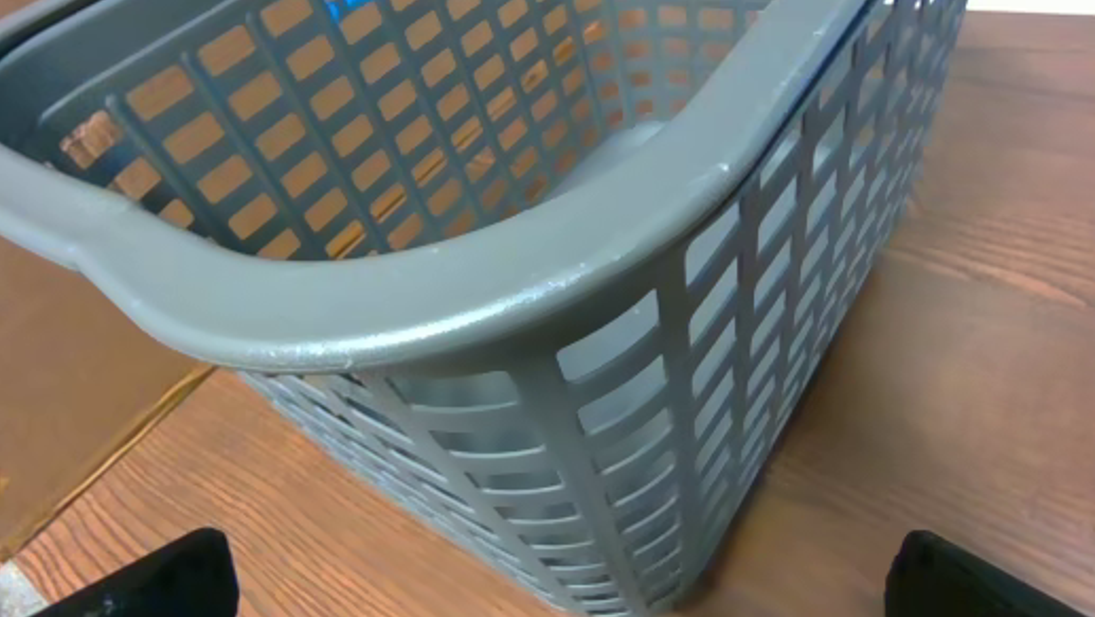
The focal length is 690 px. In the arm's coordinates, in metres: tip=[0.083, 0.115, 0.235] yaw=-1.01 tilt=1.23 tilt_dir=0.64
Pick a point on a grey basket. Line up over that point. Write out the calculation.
Grey basket: pixel (335, 100)
Spot straight below the gripper: below the picture
Offset right in the picture ≈ -0.136 m
Offset up in the picture ≈ 0.303 m
Picture right, in the arm's axes = (cos(yaw), sin(yaw)) = (cos(-1.01), sin(-1.01)) = (0.532, -0.847)
Picture up, in the arm's axes = (-sin(yaw), cos(yaw)) = (0.847, 0.532)
Move = offset right · picture right + offset up · picture up = -0.136 · (0.532, -0.847) + 0.303 · (0.847, 0.532) = (0.184, 0.276) m
Target = tip + move = (0.083, 0.115) + (0.184, 0.276) = (0.267, 0.391) m
Length of the move = √(0.184² + 0.276²) = 0.332 m
Lined up before the move (within 0.02 m)? 0.332 ≥ 0.02, so no
